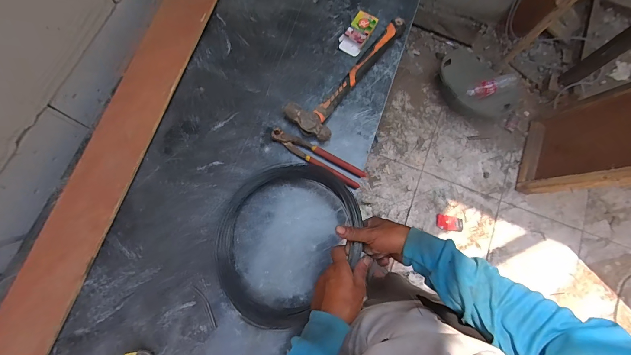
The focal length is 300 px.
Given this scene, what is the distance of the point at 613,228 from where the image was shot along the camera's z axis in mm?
1387

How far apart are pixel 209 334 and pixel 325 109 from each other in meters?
0.510

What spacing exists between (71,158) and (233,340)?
616mm

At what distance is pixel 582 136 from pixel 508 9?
2.259 ft

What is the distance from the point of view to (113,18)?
2.413ft

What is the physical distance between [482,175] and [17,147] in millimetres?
1659

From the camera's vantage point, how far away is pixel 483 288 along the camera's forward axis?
387mm

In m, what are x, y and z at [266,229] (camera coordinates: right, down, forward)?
(-0.102, 0.109, 0.618)

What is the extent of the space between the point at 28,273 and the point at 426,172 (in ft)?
4.636

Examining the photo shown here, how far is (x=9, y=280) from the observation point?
57.7 cm

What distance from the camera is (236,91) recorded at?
69.0 centimetres

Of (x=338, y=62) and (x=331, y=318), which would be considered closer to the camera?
(x=331, y=318)

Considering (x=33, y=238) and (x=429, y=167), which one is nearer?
(x=33, y=238)

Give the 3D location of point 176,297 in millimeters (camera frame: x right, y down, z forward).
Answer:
(-276, 237, 586)

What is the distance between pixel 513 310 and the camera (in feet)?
1.186

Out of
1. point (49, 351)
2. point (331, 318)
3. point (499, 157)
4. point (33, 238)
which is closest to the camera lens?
point (331, 318)

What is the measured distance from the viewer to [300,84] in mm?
695

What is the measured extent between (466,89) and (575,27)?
64.9 centimetres

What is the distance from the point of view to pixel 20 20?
1.860ft

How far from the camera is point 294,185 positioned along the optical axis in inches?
24.97

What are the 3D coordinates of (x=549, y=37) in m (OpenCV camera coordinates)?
(1.205, -0.721, 1.522)

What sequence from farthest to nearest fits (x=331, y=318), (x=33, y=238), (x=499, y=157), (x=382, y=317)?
1. (x=499, y=157)
2. (x=33, y=238)
3. (x=382, y=317)
4. (x=331, y=318)

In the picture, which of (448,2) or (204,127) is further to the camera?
(448,2)
